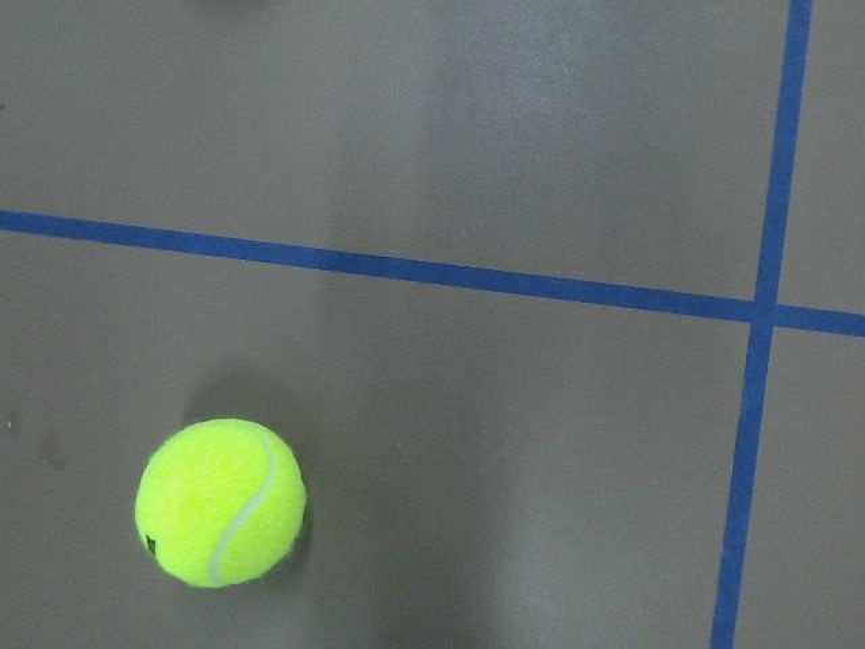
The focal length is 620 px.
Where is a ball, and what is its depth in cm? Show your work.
Location: (220, 503)
Opposite edges: (199, 424), (239, 581)
Size in the image = √((239 − 199)² + (581 − 424)²) = 162 px
Actual size ≈ 6.5 cm
Distance = focal length × actual size ÷ size in the image = 620 × 6.5 ÷ 162 = 24.9 cm
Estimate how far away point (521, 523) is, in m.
0.295
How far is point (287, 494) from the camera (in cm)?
25.6
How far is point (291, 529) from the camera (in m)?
0.260
